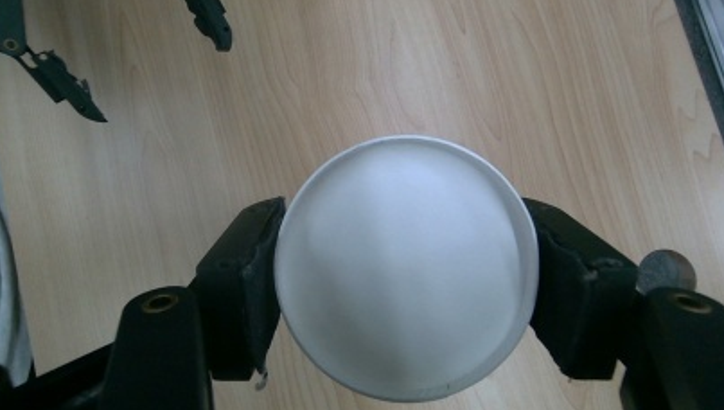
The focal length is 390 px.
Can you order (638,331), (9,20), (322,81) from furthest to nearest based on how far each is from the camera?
(322,81)
(9,20)
(638,331)

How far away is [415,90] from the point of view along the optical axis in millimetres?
333

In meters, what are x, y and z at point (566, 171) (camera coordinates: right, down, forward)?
(0.174, -0.028, 0.328)

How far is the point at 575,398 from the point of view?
311 millimetres

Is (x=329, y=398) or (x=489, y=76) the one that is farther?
(x=489, y=76)

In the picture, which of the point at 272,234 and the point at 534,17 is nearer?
the point at 272,234

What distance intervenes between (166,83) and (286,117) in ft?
0.351

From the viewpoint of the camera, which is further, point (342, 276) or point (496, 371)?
point (496, 371)

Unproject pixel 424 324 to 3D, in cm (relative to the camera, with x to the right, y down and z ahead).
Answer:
(1.3, 2.4, 8.0)

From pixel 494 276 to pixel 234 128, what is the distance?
294 millimetres

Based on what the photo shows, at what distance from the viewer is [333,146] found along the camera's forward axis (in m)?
0.328

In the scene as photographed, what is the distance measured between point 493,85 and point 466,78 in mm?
24

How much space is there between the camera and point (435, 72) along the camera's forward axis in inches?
13.18

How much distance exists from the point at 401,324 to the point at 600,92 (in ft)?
1.135

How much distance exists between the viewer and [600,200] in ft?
1.070

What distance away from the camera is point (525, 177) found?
327 mm

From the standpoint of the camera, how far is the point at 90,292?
0.316m

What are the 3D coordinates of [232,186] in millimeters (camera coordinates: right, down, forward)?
(-107, -16, 325)

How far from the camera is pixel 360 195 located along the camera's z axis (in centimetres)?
8.2

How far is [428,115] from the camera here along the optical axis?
0.331m

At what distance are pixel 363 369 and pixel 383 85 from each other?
0.289m

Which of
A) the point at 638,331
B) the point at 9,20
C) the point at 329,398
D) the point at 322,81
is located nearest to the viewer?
the point at 638,331
